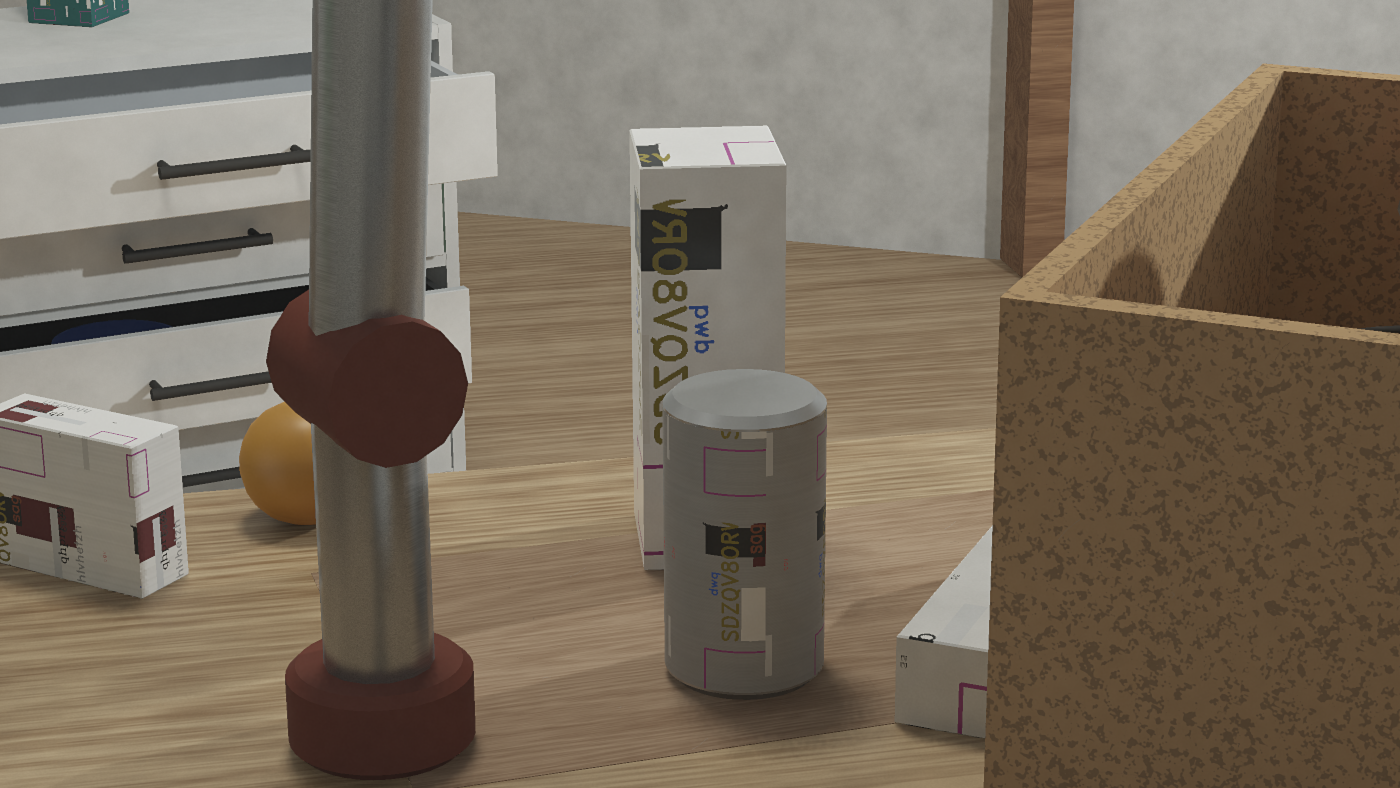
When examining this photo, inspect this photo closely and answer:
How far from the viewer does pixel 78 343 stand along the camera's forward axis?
8.197ft

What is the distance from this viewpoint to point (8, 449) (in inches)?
48.40

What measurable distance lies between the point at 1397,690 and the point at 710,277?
0.414 m

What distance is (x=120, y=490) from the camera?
3.944ft

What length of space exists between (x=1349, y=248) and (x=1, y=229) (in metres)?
1.436

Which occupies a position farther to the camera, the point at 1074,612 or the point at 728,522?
the point at 728,522

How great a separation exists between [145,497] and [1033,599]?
45.5cm

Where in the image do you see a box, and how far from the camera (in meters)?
(91, 496), 1.212 meters

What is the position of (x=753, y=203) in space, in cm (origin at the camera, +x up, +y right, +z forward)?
(8.2, 2.3, 119.0)

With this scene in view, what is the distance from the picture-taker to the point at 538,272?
3.881 m

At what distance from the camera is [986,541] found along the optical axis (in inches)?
46.19

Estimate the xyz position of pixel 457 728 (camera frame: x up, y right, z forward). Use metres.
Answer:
(-0.129, -0.093, 1.059)

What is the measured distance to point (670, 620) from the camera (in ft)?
3.680

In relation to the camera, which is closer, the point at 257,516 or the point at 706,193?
the point at 706,193

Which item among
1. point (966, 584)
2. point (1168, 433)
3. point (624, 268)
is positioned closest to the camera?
point (1168, 433)

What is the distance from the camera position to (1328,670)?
0.887 metres

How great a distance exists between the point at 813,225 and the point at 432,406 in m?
3.015

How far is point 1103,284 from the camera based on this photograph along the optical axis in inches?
38.06
